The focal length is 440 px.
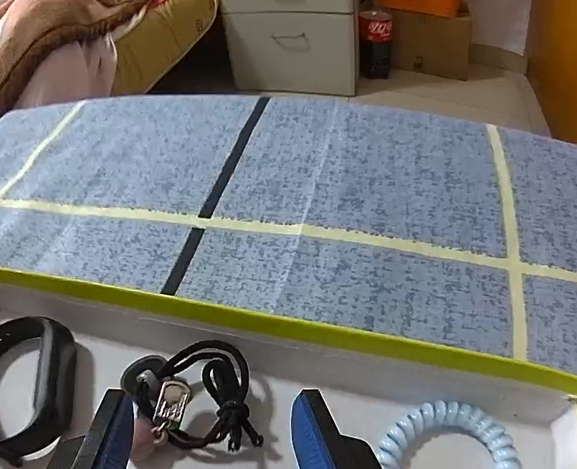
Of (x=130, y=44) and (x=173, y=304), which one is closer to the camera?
(x=173, y=304)

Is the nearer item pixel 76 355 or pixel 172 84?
pixel 76 355

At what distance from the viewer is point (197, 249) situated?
20.6 cm

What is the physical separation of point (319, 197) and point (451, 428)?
129 millimetres

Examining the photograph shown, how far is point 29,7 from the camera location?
0.665 meters

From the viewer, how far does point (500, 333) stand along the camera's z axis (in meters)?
0.167

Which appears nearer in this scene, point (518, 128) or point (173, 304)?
point (173, 304)

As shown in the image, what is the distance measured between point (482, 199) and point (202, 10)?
1113 mm

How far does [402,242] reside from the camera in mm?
202

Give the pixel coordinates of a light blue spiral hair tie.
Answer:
[447,446]

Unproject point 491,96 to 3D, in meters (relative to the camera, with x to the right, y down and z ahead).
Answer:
(0.688, -0.470, 1.318)

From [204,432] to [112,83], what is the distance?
0.824 meters

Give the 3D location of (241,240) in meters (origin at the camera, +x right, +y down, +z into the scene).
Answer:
(-0.022, 0.003, 0.208)

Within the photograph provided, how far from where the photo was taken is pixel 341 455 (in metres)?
0.087

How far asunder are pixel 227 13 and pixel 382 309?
1224 mm

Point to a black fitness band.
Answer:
(18, 385)

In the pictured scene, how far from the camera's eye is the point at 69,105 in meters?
0.331

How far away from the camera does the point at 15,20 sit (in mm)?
635

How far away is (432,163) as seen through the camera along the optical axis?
9.44 inches
